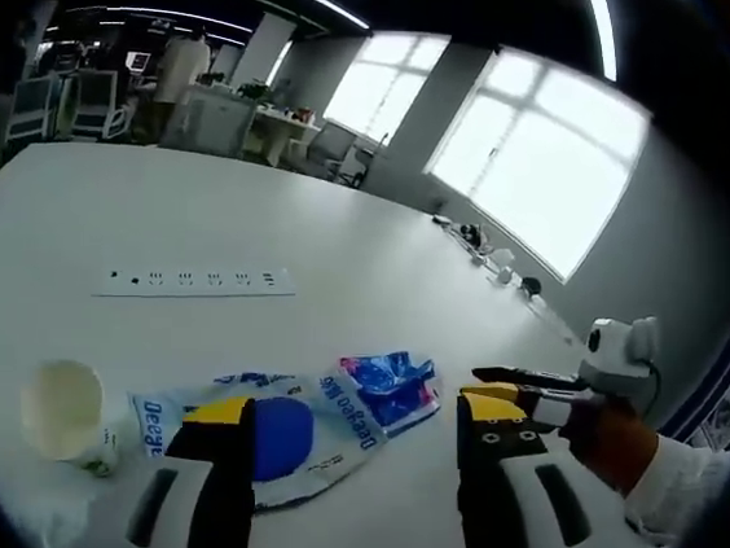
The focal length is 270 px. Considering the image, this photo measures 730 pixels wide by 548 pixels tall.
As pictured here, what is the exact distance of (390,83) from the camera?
299.0 cm

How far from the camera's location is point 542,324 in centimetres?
98.3

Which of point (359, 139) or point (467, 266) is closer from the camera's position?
point (467, 266)

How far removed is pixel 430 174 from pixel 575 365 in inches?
88.84

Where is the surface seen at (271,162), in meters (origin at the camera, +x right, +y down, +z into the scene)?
(-1.288, -1.550, 3.406)

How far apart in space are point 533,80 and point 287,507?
3.030 m

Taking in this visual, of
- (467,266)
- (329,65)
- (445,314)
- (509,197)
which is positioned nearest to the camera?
(445,314)

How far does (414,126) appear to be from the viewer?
2701mm

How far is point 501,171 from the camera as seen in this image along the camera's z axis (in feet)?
6.801

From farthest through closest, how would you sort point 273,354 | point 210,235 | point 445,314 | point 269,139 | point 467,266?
point 269,139
point 467,266
point 445,314
point 210,235
point 273,354

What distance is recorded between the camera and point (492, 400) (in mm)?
99

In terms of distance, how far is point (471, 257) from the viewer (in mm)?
1196

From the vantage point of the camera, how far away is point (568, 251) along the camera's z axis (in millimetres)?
1675

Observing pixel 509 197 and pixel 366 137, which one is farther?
pixel 366 137

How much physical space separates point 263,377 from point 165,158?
2.164ft

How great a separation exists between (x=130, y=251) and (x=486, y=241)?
1.614 meters

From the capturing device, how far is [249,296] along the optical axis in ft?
1.118

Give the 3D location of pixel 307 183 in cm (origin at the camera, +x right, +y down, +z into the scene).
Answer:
(-19.4, -30.8, 87.8)

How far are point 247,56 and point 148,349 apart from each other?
226.49 inches

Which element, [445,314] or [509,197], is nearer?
[445,314]

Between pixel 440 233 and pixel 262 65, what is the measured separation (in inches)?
206.14

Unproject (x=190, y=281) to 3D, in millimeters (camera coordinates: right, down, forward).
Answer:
(-224, 9, 301)

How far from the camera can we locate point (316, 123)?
13.159 ft
